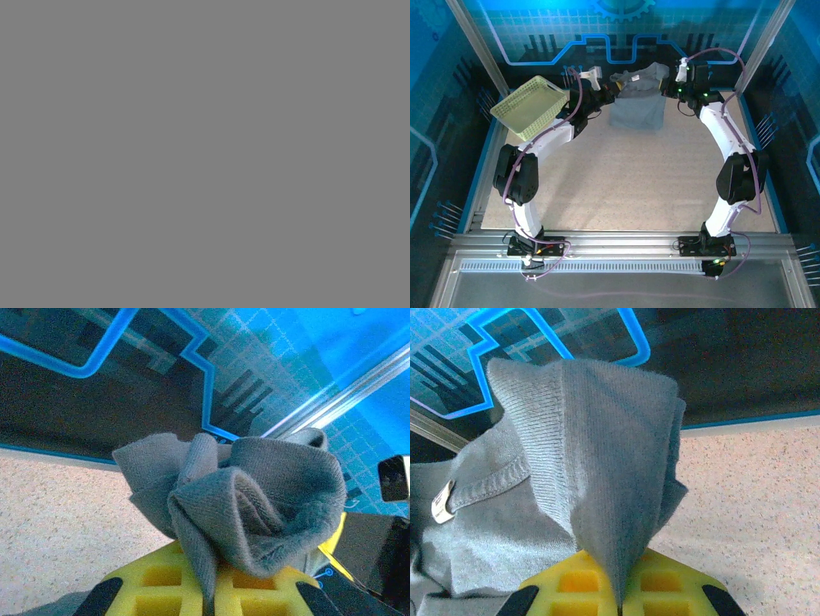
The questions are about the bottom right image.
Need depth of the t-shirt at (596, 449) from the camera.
6.8cm

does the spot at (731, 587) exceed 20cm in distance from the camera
yes

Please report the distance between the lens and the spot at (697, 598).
5.7cm

